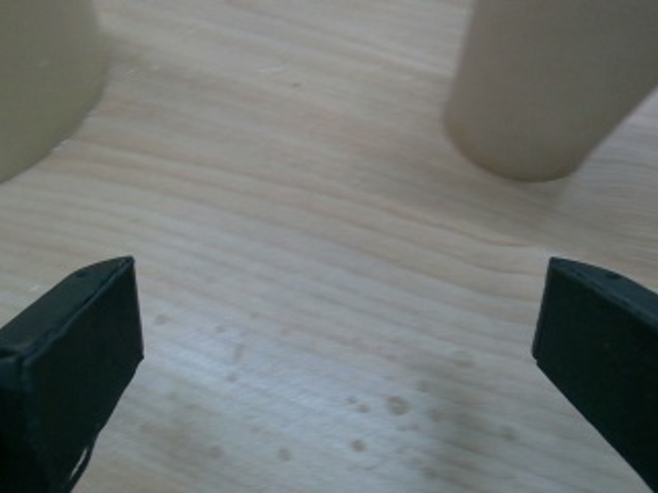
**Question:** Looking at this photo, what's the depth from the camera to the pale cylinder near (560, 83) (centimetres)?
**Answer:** Approximately 12.7 centimetres

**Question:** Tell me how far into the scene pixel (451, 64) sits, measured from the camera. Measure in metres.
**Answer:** Approximately 0.197 metres

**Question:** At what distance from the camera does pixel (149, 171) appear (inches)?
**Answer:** Approximately 6.1 inches

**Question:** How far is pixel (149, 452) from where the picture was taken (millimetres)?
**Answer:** Approximately 108 millimetres

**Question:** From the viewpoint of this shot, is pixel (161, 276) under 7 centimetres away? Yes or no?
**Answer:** No

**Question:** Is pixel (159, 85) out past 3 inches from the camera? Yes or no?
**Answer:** Yes

